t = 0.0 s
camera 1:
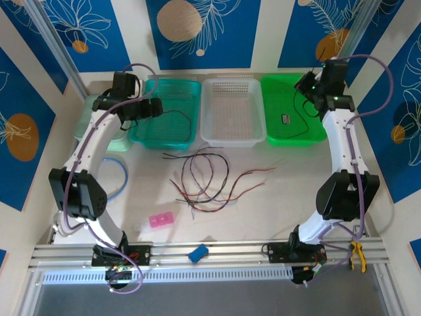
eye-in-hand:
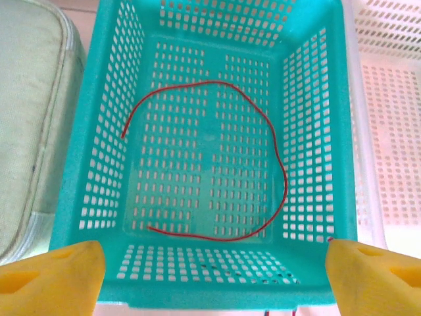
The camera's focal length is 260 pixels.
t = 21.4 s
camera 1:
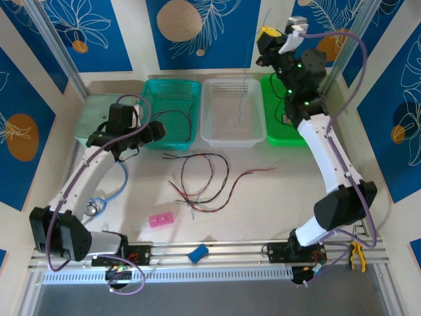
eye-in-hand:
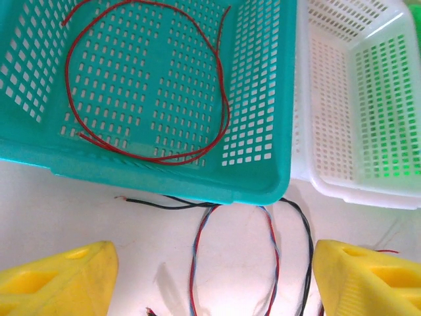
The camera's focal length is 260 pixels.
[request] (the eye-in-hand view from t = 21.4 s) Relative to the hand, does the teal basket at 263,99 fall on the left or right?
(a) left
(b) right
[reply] b
